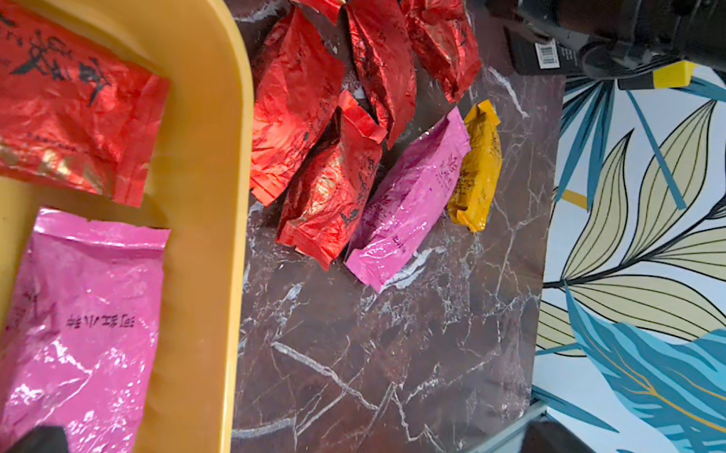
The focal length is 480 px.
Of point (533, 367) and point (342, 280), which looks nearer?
point (342, 280)

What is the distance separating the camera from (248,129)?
0.604ft

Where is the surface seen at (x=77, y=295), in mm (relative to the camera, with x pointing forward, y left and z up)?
(170, 108, -24)

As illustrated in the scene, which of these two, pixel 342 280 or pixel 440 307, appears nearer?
pixel 342 280

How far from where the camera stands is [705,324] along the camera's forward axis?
67.8 centimetres

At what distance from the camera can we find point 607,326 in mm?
741

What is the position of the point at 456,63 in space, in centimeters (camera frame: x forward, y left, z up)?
(38.6, -7.2, 12.2)

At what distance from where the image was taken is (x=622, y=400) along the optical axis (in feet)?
2.399

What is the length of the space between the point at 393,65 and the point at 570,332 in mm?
571

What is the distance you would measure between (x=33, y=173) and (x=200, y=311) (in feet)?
0.270

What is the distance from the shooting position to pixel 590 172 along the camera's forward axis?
2.480 feet

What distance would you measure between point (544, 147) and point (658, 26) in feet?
1.538

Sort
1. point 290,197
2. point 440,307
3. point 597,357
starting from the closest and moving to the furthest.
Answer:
point 290,197, point 440,307, point 597,357

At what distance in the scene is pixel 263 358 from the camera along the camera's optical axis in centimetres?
30.0

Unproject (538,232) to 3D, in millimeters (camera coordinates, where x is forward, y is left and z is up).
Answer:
(688, -227, -3)

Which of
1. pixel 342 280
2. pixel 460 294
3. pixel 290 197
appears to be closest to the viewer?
pixel 290 197

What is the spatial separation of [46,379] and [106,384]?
24 mm

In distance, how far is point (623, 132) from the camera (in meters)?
0.732

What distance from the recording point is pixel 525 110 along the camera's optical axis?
60.7 cm

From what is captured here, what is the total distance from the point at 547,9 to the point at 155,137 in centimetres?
19.7

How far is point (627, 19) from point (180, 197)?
0.212 meters

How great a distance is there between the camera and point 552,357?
781 mm

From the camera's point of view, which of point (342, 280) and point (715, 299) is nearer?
point (342, 280)
